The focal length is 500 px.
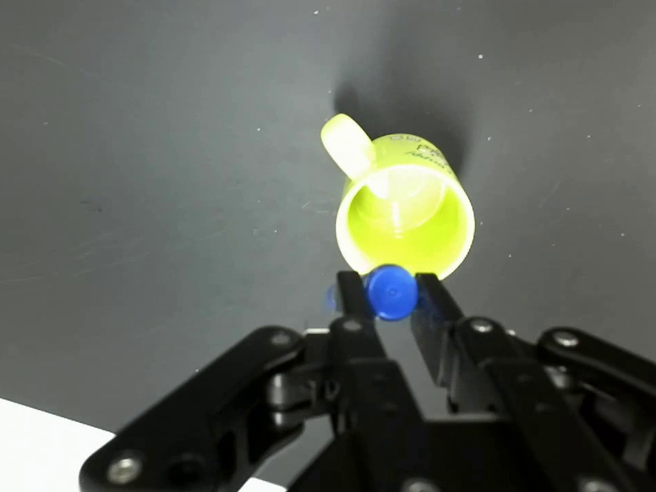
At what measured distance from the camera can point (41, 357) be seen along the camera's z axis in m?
0.530

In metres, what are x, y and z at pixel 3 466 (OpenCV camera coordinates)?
(-0.411, 0.279, 0.612)

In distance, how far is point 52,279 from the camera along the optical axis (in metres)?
0.483

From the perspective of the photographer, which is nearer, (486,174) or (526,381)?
(526,381)

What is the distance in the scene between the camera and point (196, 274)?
467 millimetres

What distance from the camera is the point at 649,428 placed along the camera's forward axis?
0.105 meters

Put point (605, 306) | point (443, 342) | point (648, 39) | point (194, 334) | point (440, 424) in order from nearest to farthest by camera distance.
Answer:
point (440, 424) < point (443, 342) < point (648, 39) < point (605, 306) < point (194, 334)

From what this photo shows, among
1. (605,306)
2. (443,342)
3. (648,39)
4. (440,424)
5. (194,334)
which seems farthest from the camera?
(194,334)

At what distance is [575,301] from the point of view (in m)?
0.448

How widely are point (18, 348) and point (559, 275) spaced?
0.547 meters

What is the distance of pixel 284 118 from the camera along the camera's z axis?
39.7cm

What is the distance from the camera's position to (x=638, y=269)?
0.431 metres

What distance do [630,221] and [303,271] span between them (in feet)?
0.886

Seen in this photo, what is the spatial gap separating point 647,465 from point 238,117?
35.6cm

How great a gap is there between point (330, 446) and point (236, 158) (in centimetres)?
35.0

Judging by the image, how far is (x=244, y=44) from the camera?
0.374 meters

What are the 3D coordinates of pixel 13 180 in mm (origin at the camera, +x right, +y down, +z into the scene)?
(-284, -59, 438)

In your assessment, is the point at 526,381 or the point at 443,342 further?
the point at 443,342

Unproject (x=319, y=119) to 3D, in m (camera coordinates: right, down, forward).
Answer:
(-0.007, -0.099, 0.395)

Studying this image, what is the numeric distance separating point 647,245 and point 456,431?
0.404 meters

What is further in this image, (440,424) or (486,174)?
(486,174)

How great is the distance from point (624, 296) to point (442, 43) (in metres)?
0.266

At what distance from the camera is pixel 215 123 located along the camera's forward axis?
403 millimetres
